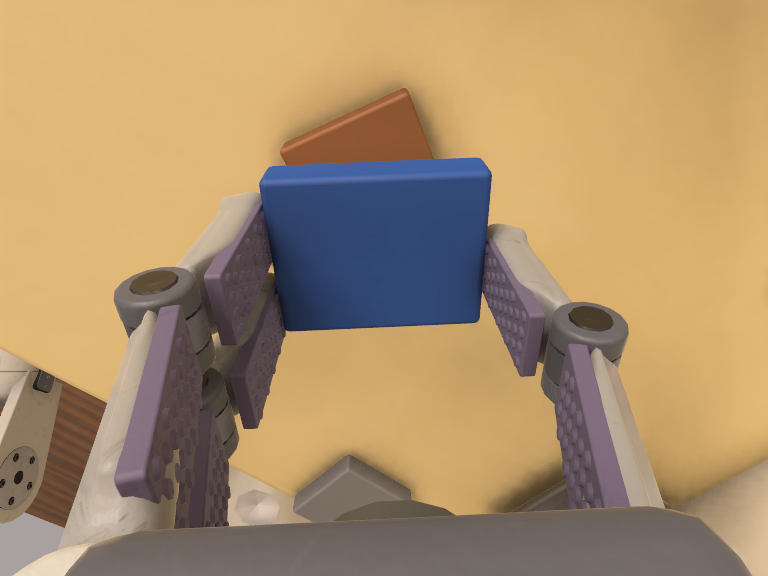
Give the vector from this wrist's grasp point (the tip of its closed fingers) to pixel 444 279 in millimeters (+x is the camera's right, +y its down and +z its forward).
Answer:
(18, -1, 3)

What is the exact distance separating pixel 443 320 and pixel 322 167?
0.057 metres

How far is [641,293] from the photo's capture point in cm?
26.2

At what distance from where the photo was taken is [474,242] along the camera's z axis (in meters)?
0.130

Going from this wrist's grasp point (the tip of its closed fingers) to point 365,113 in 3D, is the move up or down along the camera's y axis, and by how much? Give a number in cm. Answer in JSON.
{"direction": "up", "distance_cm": 7.1}

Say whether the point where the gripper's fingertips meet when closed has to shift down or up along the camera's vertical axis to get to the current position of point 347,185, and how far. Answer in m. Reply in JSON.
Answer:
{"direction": "up", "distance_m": 0.025}

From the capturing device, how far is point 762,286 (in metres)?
0.262

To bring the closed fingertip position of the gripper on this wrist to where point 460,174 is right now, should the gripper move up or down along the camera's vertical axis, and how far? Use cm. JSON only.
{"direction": "up", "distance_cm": 2.8}

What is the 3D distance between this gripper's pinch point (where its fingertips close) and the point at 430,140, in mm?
108

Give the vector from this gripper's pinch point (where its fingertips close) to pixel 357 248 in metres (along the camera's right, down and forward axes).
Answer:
(-0.006, -0.010, -0.003)

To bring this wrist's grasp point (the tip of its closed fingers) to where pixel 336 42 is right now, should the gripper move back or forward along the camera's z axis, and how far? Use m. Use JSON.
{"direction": "forward", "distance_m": 0.061}

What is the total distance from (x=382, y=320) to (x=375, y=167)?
4.5cm

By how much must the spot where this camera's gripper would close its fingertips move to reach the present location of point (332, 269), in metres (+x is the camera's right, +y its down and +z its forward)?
(-0.013, -0.004, 0.000)

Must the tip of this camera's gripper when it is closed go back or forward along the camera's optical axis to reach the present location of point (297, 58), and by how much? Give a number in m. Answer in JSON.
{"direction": "forward", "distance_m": 0.064}

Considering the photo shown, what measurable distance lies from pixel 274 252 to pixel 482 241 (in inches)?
2.24

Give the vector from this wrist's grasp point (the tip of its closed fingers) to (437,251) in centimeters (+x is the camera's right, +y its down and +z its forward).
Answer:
(1.6, -0.9, -0.1)

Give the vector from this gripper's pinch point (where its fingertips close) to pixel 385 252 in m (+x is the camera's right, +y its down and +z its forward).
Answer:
(0.001, -0.009, -0.002)

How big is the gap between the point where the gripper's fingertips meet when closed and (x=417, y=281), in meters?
0.011

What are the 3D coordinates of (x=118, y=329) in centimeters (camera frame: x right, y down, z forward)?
(-14.7, 2.3, 26.4)

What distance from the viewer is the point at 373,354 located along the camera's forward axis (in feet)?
0.913
